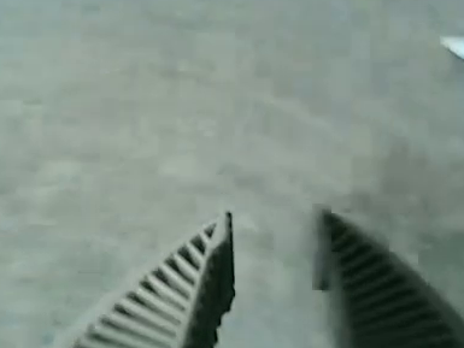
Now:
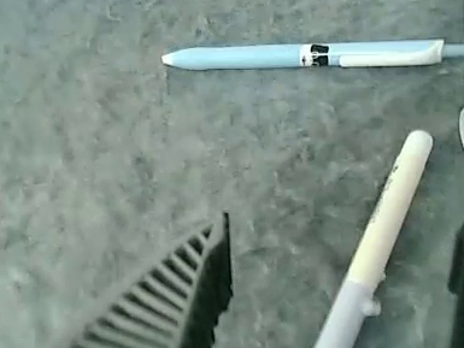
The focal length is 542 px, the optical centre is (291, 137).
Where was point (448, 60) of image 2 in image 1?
out of view
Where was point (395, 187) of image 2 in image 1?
out of view
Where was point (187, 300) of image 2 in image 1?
on the gripper
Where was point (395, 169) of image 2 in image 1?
out of view
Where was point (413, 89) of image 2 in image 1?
out of view
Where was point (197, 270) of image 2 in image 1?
on the gripper
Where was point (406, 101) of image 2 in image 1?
out of view
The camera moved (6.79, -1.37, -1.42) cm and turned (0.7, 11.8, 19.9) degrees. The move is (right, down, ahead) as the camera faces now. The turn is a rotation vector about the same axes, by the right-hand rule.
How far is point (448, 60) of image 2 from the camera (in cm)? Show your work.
Same point in image 1: out of view, so can't triangulate
Depth: about 25.3 cm
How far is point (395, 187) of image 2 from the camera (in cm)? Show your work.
Same point in image 1: out of view, so can't triangulate
Depth: about 22.1 cm
